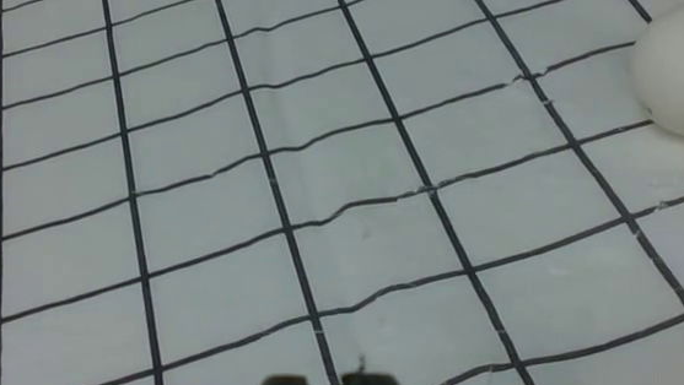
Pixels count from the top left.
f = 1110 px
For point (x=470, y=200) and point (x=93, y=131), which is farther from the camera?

point (x=93, y=131)

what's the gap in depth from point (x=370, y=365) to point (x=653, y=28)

around 45 mm

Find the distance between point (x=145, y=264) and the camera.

around 339 mm

